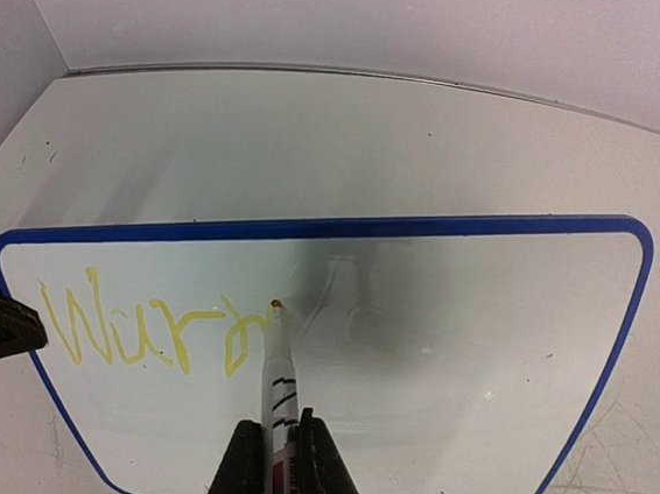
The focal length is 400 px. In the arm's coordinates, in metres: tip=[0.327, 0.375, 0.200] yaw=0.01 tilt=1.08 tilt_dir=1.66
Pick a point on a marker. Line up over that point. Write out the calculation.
Marker: pixel (280, 411)
Spot straight below the gripper: (322, 463)
Gap right in the image ≈ -0.002 m
Gap up in the image ≈ 0.006 m
Image right, in the arm's axes = (cos(yaw), sin(yaw)) = (cos(0.01), sin(0.01)) = (1.000, 0.010)
Image up, in the arm's axes = (-sin(yaw), cos(yaw)) = (-0.010, 1.000)
Move = gap right * image right + gap up * image up = -0.002 * (1.000, 0.010) + 0.006 * (-0.010, 1.000) = (-0.002, 0.006) m
New position = tip + move = (0.327, 0.375) + (-0.002, 0.006) = (0.325, 0.381) m
Distance to move = sqrt((-0.002)^2 + 0.006^2) = 0.006 m
Lined up to begin with (within 0.02 m)? 0.006 < 0.02, so yes
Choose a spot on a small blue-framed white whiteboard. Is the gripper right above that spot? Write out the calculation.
Small blue-framed white whiteboard: pixel (458, 339)
Spot straight below the gripper: (322, 463)
Gap right in the image ≈ 0.062 m
Gap up in the image ≈ 0.036 m
Image right, in the arm's axes = (cos(yaw), sin(yaw)) = (cos(0.01), sin(0.01)) = (1.000, 0.010)
Image up, in the arm's axes = (-sin(yaw), cos(yaw)) = (-0.010, 1.000)
Move = gap right * image right + gap up * image up = 0.062 * (1.000, 0.010) + 0.036 * (-0.010, 1.000) = (0.062, 0.037) m
New position = tip + move = (0.327, 0.375) + (0.062, 0.037) = (0.389, 0.412) m
Distance to move = sqrt(0.062^2 + 0.037^2) = 0.072 m
Lined up (within 0.02 m)? 0.072 >= 0.02, so no
